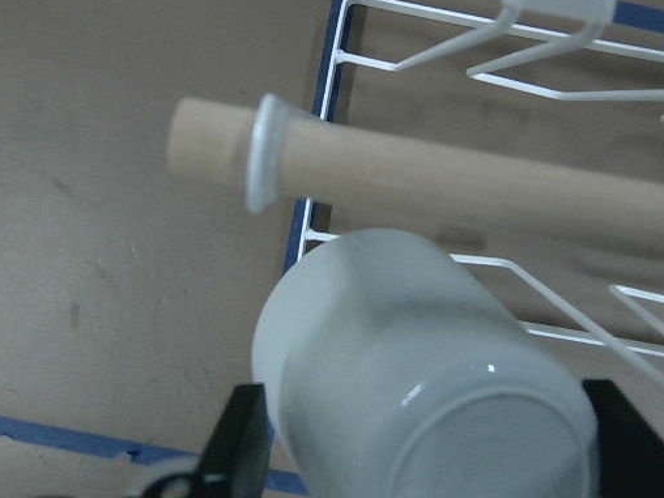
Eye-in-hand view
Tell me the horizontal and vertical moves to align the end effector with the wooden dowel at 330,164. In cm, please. left by 1.9 and up by 6.7
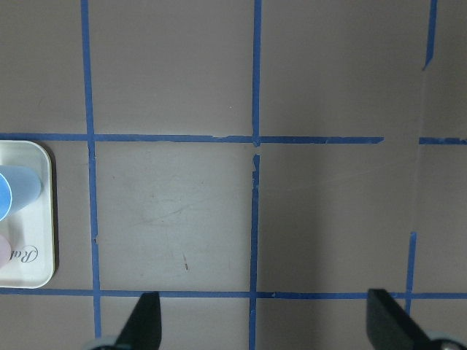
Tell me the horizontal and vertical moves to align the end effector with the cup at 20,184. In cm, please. left by 29.5 and up by 1.6
